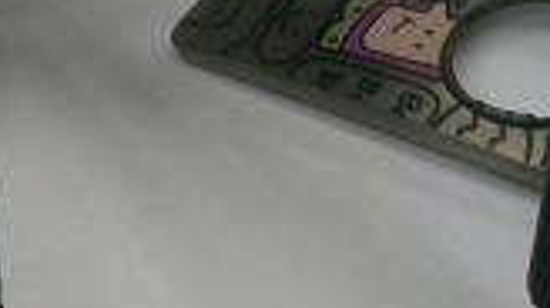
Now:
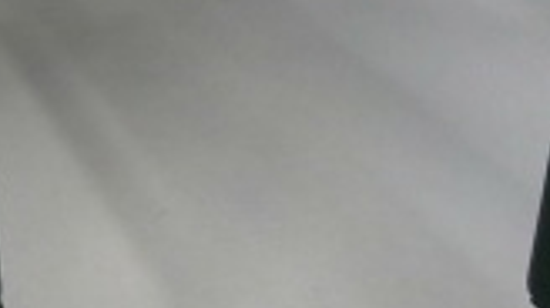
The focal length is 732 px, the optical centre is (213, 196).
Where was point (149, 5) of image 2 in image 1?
[137, 16]
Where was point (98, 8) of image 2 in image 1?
[88, 19]
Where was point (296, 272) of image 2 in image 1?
[281, 260]
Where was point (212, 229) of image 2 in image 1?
[202, 223]
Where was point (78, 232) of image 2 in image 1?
[74, 229]
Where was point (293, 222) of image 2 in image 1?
[277, 215]
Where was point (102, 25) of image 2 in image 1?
[92, 35]
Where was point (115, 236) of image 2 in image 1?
[109, 231]
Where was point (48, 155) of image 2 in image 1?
[43, 158]
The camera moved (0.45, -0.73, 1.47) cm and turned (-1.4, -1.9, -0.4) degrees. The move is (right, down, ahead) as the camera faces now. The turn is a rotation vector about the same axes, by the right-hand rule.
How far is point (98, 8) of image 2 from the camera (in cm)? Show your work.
In image 1: (88, 19)
Lens distortion: small
With the camera's turn undone = (88, 19) rotated by (1.4, 1.9, 0.4) degrees = (113, 0)
Shift in x = 113 - 98 = 15 px
Pixels from centre = 113 - 213 = -100 px
Depth = (focal length · move right - pixels from centre · move ahead) / shift = (732 · 0.45 - (-100) · 1.47) / 15 = (329.4 - (-147)) / 15 = 476.4 / 15 = 31.8 cm
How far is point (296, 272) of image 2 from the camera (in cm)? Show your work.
In image 1: (281, 260)
Lens distortion: small
With the camera's turn undone = (281, 260) rotated by (1.4, 1.9, 0.4) degrees = (305, 243)
Shift in y = 243 - 272 = -29 px
Pixels from centre = 243 - 196 = 47 px
Depth = (focal length · move down - pixels from centre · move ahead) / shift = (732 · (-0.73) - 47 · 1.47) / (-29) = (-534.36 - 69.09) / (-29) = -603.45 / (-29) = 20.8 cm
